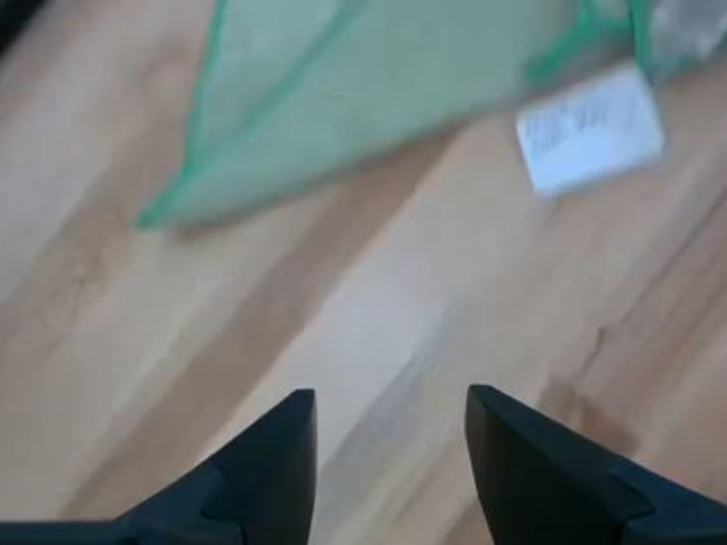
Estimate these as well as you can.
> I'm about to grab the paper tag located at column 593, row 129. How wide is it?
5.5 cm
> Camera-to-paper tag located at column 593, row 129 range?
22.8 cm
